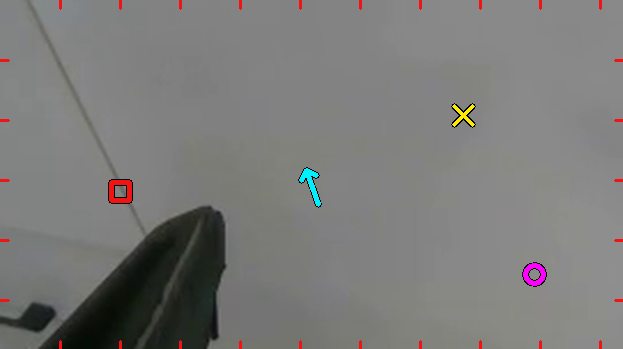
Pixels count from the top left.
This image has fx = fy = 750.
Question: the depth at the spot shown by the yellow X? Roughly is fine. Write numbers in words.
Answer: thirty-five centimetres

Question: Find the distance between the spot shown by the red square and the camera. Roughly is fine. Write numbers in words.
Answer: fifty centimetres

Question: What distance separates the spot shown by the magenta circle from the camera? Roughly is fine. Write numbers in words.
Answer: forty-one centimetres

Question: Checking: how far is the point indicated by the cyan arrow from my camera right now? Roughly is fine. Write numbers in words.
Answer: forty-two centimetres

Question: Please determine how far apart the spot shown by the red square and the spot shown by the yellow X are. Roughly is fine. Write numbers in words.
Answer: twenty-four centimetres

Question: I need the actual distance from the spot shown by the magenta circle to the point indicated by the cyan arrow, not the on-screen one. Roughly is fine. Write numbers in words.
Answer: fourteen centimetres

